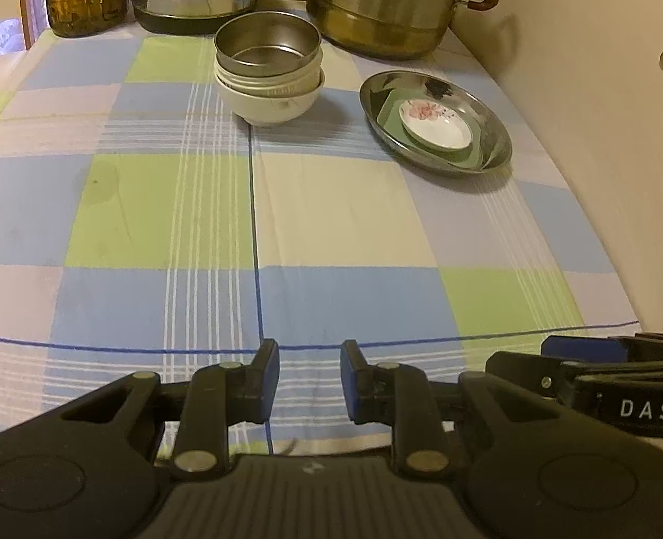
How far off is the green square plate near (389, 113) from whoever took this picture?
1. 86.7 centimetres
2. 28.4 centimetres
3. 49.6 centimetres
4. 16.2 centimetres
3. 49.6 centimetres

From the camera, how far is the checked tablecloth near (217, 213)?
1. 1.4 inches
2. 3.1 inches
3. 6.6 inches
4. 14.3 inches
4. 14.3 inches

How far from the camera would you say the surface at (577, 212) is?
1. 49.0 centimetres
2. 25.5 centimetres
1. 49.0 centimetres

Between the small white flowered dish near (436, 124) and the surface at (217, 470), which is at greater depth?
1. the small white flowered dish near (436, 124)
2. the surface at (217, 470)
1. the small white flowered dish near (436, 124)

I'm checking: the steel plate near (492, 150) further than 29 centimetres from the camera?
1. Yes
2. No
1. Yes

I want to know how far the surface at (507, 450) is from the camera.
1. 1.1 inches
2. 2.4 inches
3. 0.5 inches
2. 2.4 inches

